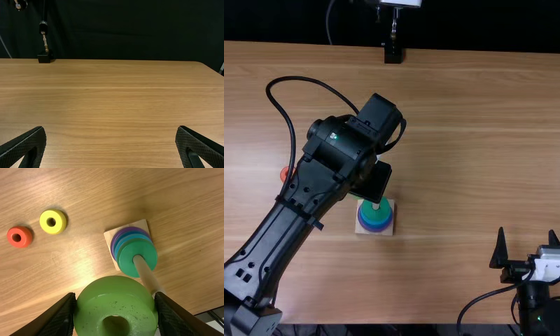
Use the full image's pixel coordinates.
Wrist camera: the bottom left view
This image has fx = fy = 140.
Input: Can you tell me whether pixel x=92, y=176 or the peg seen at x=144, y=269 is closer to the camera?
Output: the peg seen at x=144, y=269
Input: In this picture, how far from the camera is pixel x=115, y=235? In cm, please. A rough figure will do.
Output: about 25 cm
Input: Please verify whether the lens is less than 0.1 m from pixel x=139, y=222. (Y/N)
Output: N
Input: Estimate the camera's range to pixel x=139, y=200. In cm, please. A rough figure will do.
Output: about 26 cm
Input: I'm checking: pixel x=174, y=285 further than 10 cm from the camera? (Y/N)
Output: Y
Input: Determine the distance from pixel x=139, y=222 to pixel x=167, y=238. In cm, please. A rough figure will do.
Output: about 7 cm
